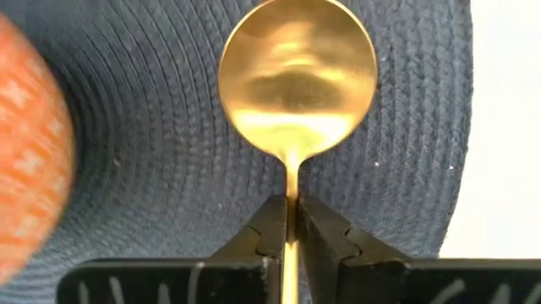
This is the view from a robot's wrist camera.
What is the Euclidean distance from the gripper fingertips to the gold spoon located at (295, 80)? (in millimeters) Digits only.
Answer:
46
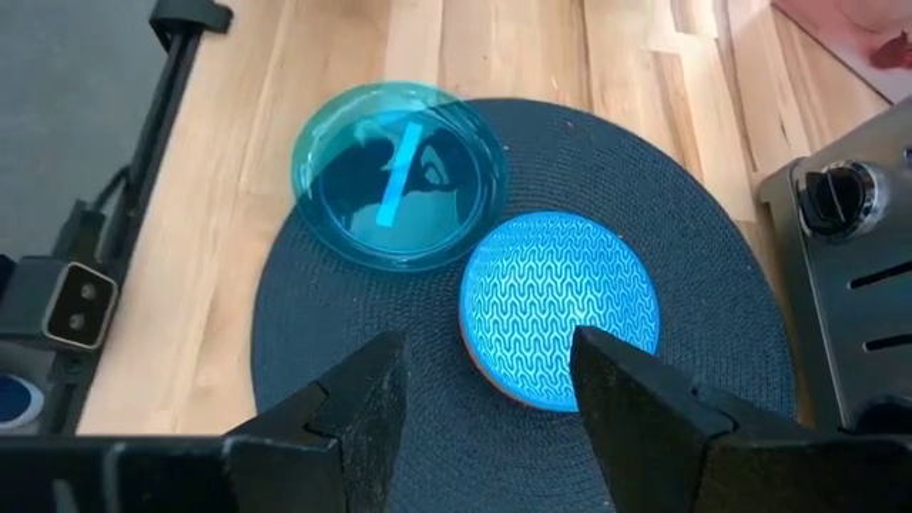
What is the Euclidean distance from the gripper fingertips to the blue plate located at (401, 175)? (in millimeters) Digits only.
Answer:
258
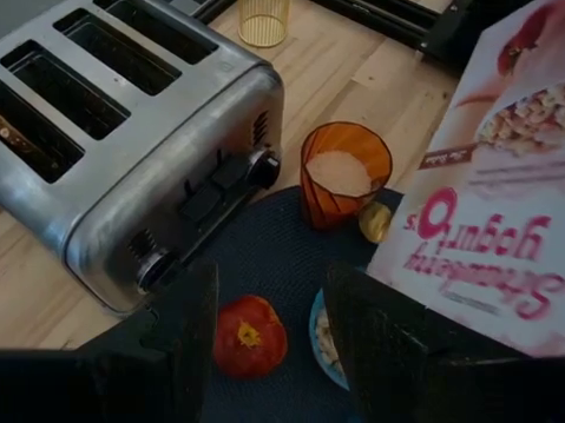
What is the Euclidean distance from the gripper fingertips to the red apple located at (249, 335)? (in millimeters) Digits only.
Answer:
241
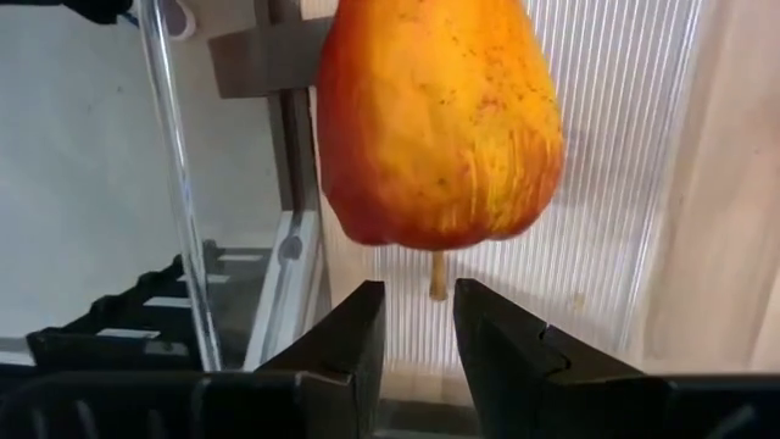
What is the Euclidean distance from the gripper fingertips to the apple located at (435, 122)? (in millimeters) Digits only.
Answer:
47
